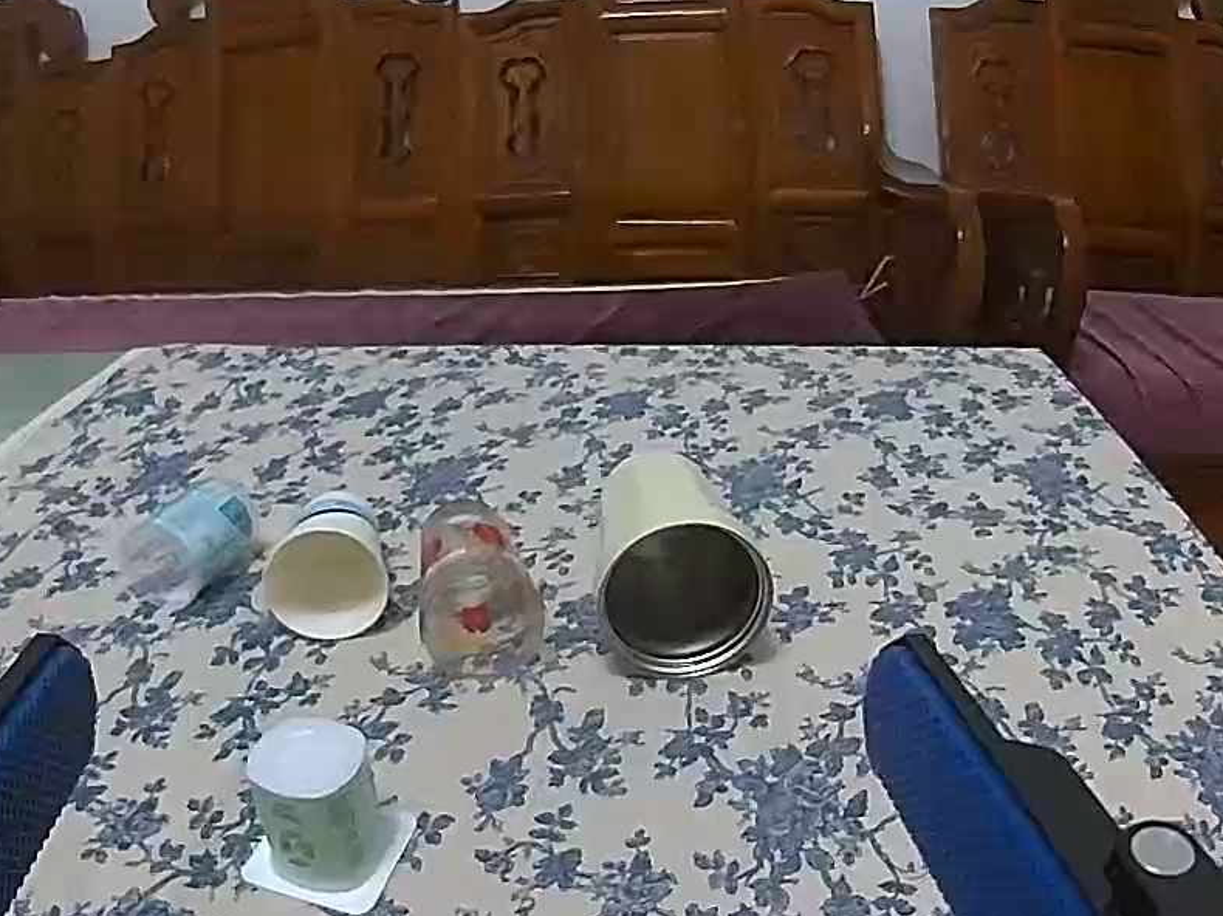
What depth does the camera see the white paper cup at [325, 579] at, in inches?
20.8
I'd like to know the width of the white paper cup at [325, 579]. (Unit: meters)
0.073
